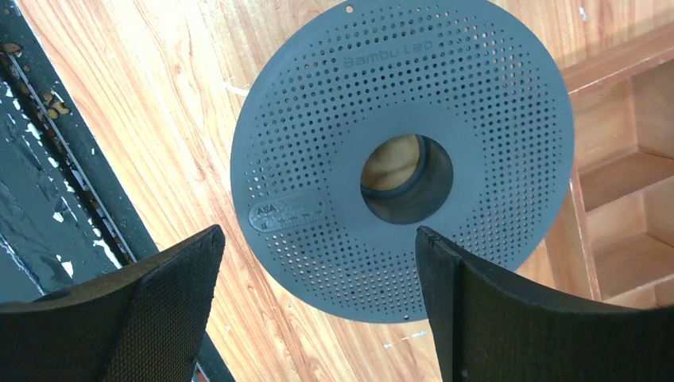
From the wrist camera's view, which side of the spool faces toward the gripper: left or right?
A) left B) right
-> A) left
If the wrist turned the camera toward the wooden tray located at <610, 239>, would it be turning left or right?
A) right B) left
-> A) right
